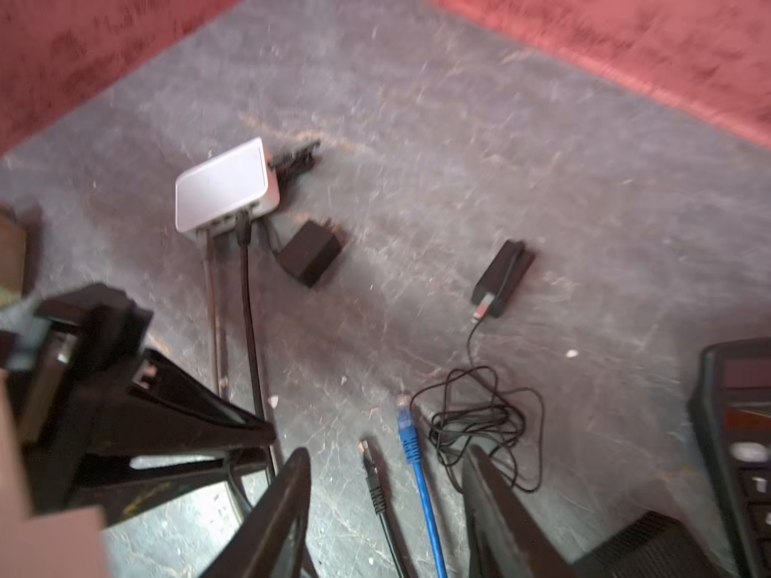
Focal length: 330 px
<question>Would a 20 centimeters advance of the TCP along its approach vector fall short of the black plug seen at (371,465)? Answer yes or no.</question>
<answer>no</answer>
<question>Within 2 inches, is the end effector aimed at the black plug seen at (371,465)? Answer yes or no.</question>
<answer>no</answer>
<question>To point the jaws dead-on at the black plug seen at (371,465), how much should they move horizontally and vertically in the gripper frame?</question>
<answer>0.5 centimeters left, then 12.5 centimeters down</answer>
